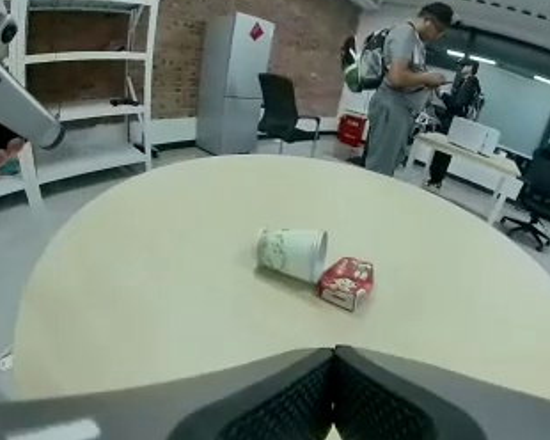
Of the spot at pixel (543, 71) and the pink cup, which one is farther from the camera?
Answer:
not visible
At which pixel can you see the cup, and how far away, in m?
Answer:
(293, 249), 0.4 metres
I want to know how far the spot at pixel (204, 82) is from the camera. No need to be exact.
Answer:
2.8 metres
